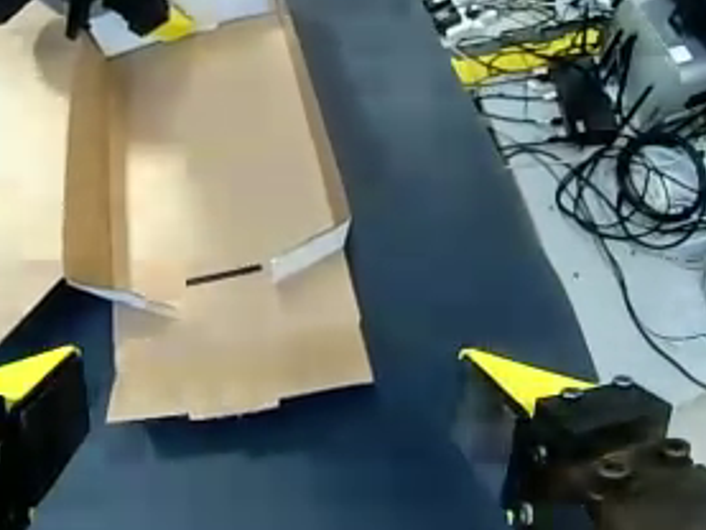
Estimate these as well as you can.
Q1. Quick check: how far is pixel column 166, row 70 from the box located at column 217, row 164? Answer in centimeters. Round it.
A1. approx. 9 cm

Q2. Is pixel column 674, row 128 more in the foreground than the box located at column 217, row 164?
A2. no

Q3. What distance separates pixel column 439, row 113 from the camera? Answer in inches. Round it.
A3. approx. 13 in

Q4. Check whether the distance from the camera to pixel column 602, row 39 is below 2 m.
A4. yes

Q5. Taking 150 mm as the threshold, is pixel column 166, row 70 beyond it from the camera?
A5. yes

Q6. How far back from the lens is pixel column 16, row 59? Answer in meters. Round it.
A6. approx. 0.28 m

